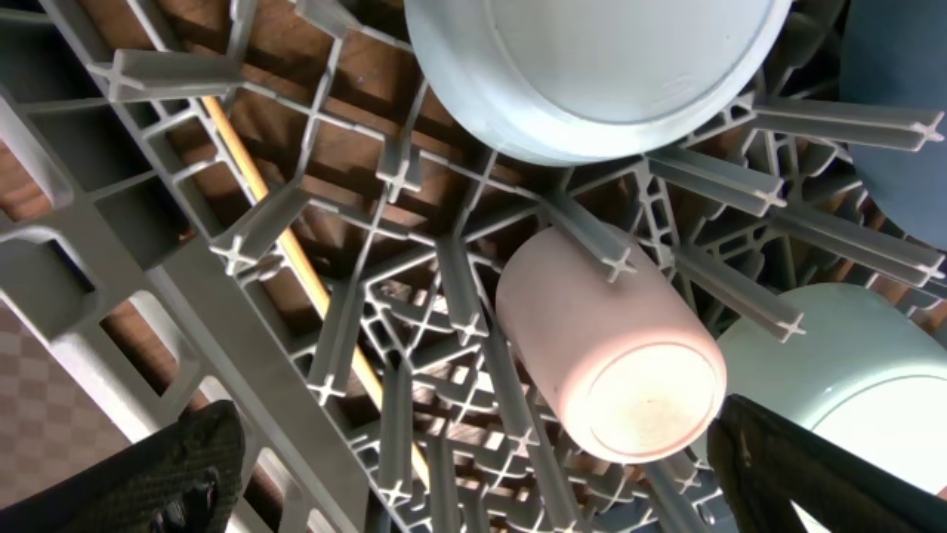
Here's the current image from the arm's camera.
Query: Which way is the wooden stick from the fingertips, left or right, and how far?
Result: left: 7.4 centimetres
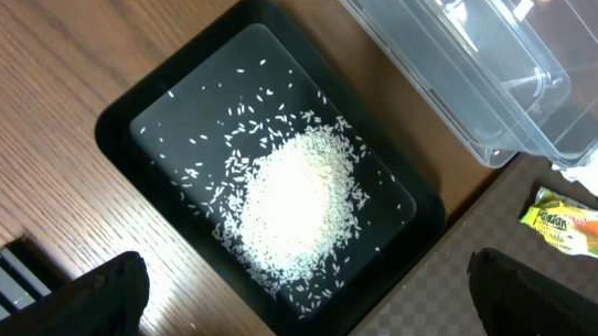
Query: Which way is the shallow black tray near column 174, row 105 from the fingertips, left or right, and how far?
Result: left: 11.9 centimetres
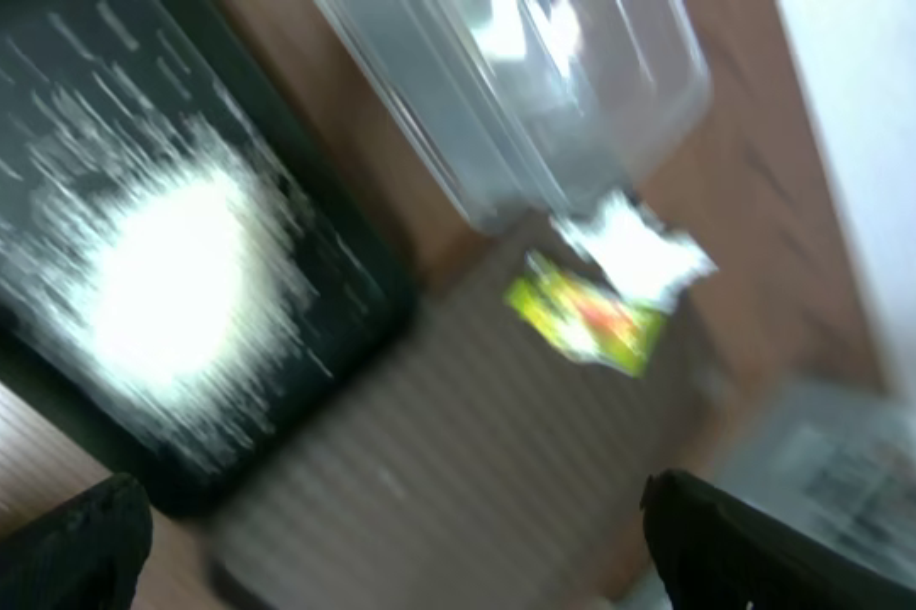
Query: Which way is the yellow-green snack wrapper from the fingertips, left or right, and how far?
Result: right: 16.7 centimetres
